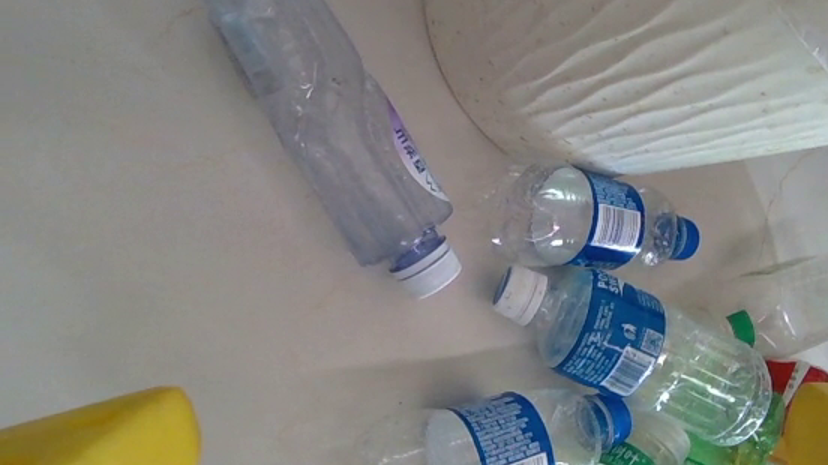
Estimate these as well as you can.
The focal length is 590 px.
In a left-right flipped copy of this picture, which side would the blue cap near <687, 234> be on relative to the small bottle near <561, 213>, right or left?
Left
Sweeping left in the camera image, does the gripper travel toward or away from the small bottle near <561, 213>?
Away from
